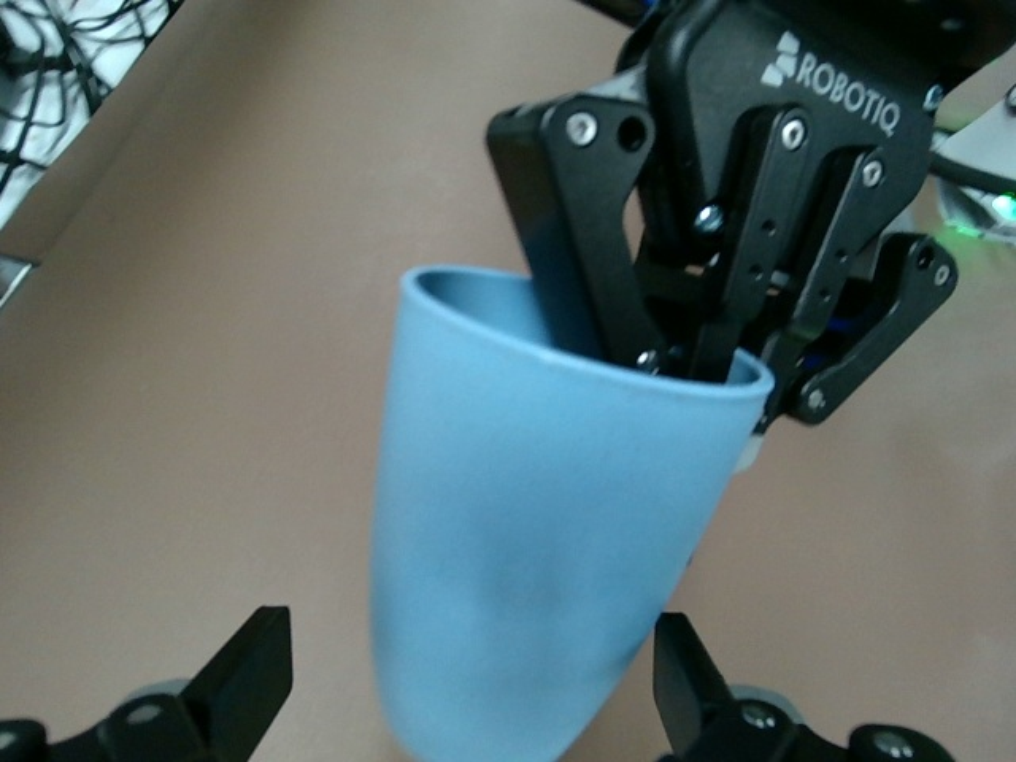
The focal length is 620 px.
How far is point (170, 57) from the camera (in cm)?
60.9
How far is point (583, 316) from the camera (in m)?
0.137
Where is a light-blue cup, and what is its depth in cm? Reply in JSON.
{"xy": [551, 480], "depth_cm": 12.1}
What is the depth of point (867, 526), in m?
0.515
